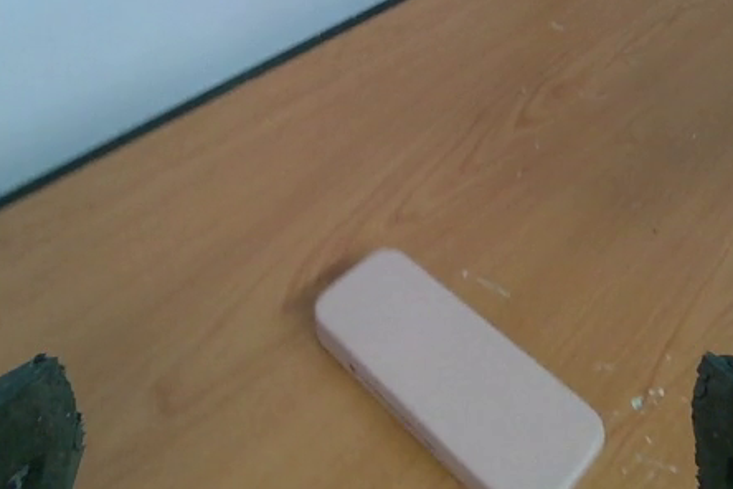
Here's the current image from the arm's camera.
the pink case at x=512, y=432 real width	71mm
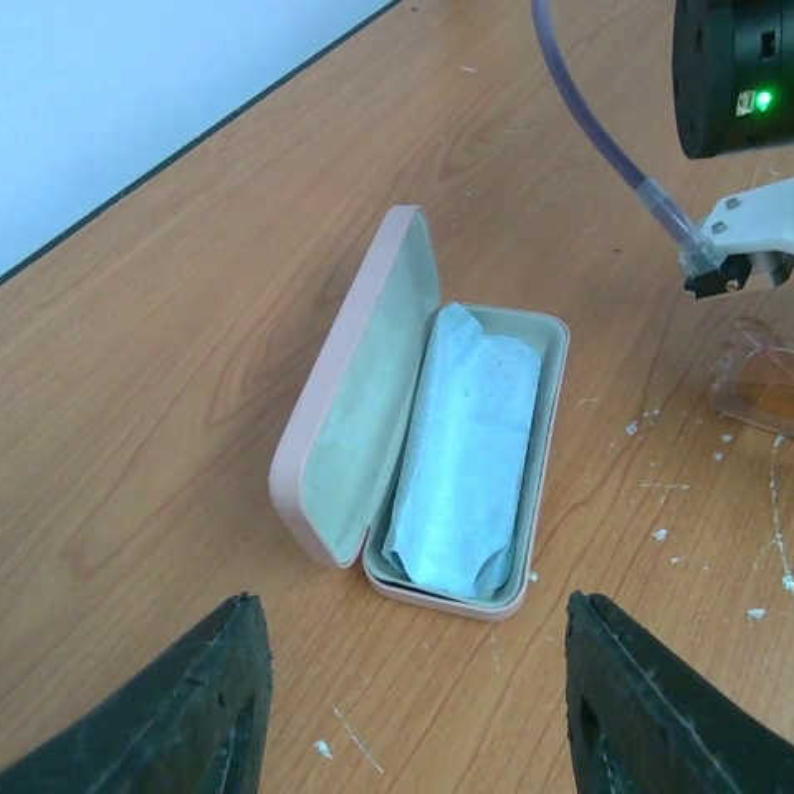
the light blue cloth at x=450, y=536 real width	56mm
